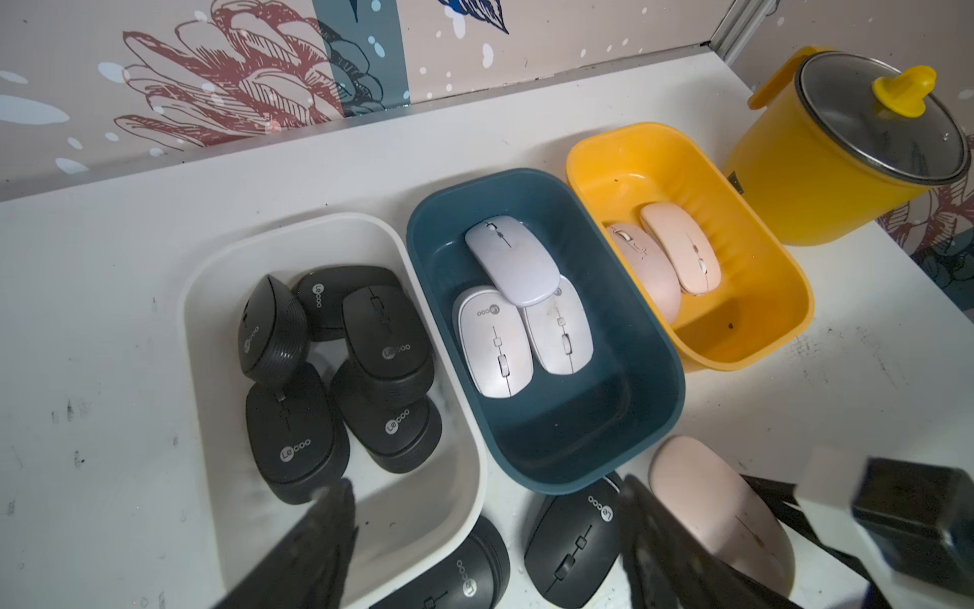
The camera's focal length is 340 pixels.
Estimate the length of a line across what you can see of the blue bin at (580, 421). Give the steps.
True size: about 24.7 cm
Opposite edges: (484, 177), (613, 469)
Size in pixels = sqrt((613 - 484)^2 + (469 - 177)^2) = 319 px
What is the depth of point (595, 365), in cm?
32.3
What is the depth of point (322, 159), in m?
0.387
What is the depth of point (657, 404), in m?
0.276
